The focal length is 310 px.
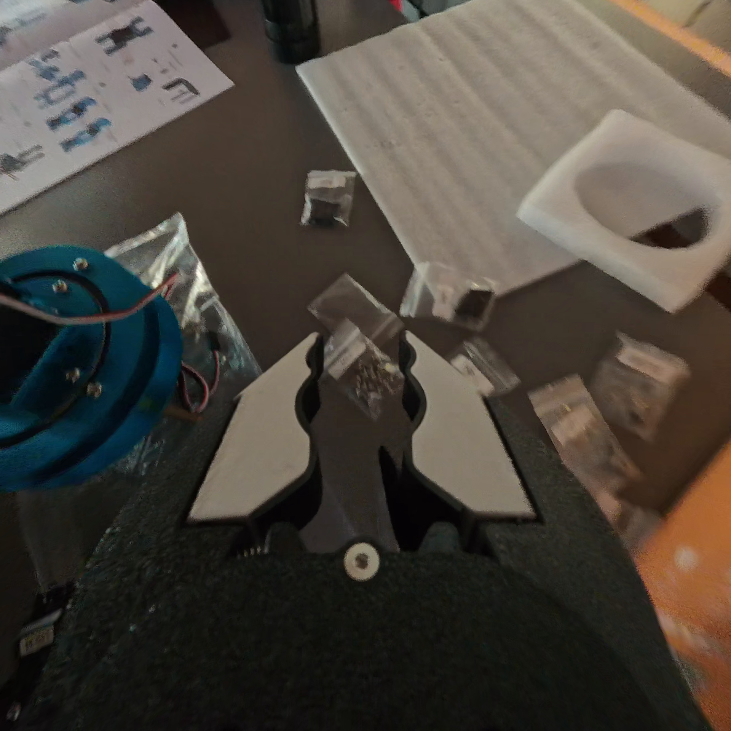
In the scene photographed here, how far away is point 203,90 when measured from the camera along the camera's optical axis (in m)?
0.313

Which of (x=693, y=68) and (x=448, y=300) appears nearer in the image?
(x=448, y=300)

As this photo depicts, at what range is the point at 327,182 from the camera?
0.255 meters

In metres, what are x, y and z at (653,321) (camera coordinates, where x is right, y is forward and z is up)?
(0.187, 0.200, 0.029)

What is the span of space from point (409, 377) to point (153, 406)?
13.3 centimetres

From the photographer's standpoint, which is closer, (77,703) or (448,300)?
(77,703)

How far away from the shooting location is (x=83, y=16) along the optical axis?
362mm

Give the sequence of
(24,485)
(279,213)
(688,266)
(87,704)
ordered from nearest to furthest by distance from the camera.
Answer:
1. (87,704)
2. (24,485)
3. (688,266)
4. (279,213)

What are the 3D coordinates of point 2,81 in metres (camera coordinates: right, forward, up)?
(-0.398, 0.337, 0.312)

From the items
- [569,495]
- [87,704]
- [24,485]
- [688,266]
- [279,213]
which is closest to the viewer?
[87,704]

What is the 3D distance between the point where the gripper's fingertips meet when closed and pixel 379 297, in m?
0.079

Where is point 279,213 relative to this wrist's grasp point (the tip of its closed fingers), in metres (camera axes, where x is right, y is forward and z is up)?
(-0.071, 0.102, 0.111)

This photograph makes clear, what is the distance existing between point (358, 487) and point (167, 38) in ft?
1.689

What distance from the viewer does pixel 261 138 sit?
0.285m

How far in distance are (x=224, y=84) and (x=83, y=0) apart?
253 mm

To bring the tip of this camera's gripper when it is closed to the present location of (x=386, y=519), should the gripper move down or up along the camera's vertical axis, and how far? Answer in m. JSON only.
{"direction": "down", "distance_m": 0.103}

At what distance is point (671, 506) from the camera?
0.165m

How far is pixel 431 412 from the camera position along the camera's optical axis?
88 millimetres

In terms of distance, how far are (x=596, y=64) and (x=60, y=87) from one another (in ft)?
1.766

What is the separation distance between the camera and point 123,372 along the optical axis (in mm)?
136

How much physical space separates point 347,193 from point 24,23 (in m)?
0.484

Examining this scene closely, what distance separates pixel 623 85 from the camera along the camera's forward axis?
265 millimetres

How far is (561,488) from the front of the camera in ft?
0.220

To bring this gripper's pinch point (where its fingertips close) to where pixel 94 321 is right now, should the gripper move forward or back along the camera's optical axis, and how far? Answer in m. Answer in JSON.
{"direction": "back", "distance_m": 0.022}

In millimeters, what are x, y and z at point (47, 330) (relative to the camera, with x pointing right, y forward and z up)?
(-141, 135, 16)

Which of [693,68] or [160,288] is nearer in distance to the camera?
[160,288]

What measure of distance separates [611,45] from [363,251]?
12.27 inches
